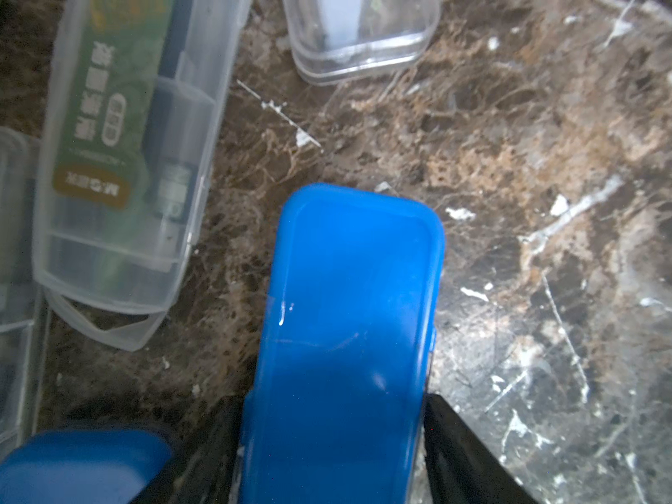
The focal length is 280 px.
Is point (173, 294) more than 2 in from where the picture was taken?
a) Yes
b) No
a

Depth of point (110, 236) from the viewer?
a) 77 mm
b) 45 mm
a

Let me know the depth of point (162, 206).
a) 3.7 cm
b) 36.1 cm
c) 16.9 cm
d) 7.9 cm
d

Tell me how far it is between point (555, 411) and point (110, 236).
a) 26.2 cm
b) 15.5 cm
b

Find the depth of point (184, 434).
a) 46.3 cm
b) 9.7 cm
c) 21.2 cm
b

